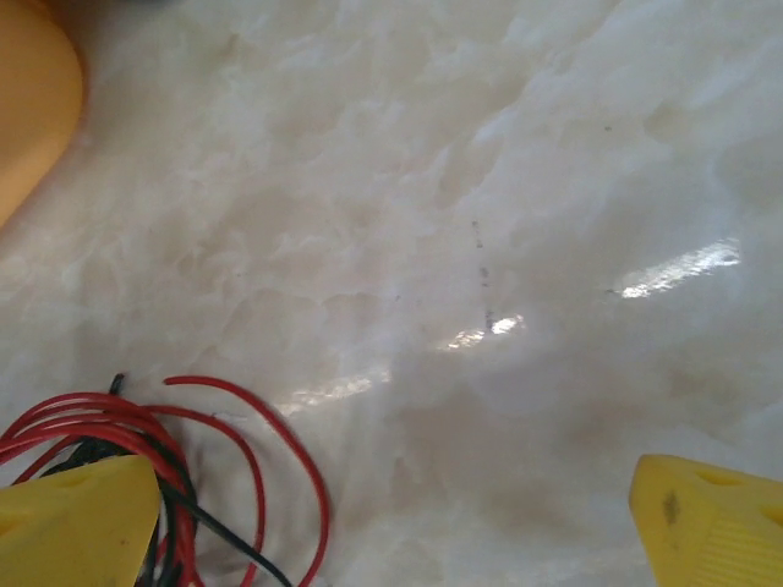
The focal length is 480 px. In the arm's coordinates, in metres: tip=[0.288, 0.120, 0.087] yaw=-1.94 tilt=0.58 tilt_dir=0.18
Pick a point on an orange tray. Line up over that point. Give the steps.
Orange tray: at (31, 98)
Where the gripper would land: (465, 407)
Offset right in the image ≈ -0.165 m
Offset up in the image ≈ 0.118 m
Image right, in the arm's axes = (cos(yaw), sin(yaw)) = (cos(-1.94), sin(-1.94)) = (-0.361, -0.933)
Image up, in the arm's axes = (-sin(yaw), cos(yaw)) = (0.933, -0.361)
Move = offset right · image right + offset up · image up = -0.165 · (-0.361, -0.933) + 0.118 · (0.933, -0.361) = (0.170, 0.111) m
Goal = tip + move = (0.288, 0.120) + (0.170, 0.111) = (0.458, 0.231) m
Length of the move = √(0.170² + 0.111²) = 0.203 m
Lined up already (within 0.02 m)? 0.203 ≥ 0.02, so no
